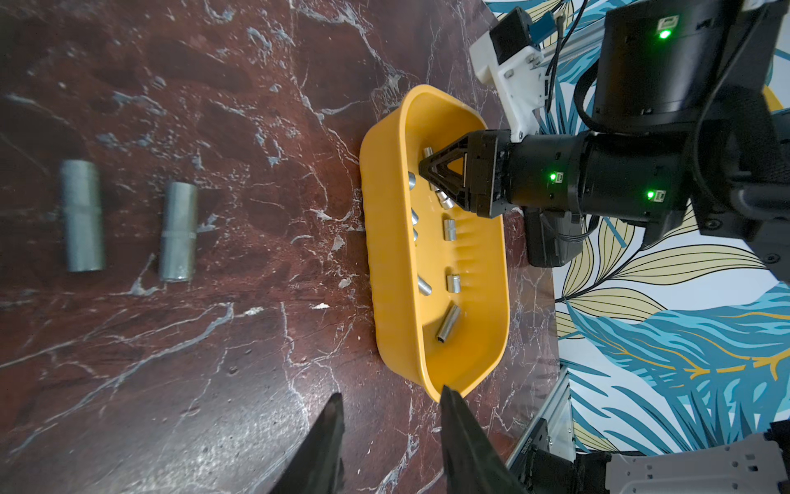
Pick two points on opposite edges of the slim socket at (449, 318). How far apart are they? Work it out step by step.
Actual size ≈ 4.6 cm
Edges: (440, 341), (456, 305)
Size in pixels = √((456 − 440)² + (341 − 305)²) = 39 px
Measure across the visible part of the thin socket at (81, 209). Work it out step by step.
Actual size ≈ 4.6 cm
Edges: (78, 160), (86, 270)
Size in pixels = √((86 − 78)² + (270 − 160)²) = 110 px
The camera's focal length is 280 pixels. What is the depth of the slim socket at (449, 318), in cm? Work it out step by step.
Distance = focal length × actual size / size in pixels = 280 × 4.6 / 39 = 33.0 cm
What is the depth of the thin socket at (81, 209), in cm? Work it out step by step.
Distance = focal length × actual size / size in pixels = 280 × 4.6 / 110 = 11.7 cm
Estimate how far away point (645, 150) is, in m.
0.179
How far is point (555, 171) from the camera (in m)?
0.211
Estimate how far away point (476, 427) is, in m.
0.076
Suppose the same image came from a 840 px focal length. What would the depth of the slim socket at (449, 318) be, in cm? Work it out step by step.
Distance = focal length × actual size / size in pixels = 840 × 4.6 / 39 = 99.1 cm
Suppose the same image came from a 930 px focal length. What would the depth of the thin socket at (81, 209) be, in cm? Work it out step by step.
Distance = focal length × actual size / size in pixels = 930 × 4.6 / 110 = 38.9 cm
